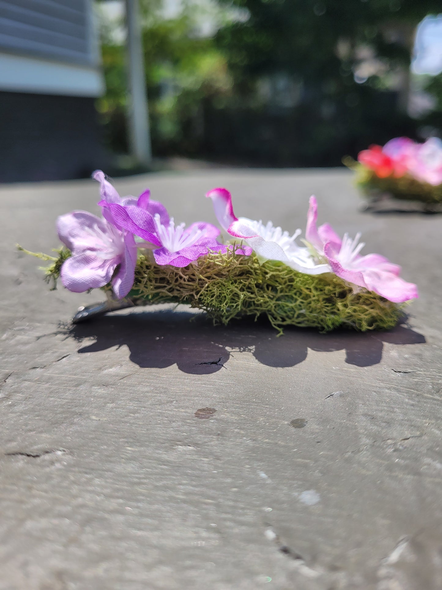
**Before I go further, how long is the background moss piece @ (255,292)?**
8.3 cm

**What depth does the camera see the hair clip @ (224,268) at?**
17.9 cm

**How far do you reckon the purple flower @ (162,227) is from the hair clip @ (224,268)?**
1.7 cm

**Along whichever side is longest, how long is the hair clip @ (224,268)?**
9.0 cm

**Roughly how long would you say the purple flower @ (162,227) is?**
3.9 cm

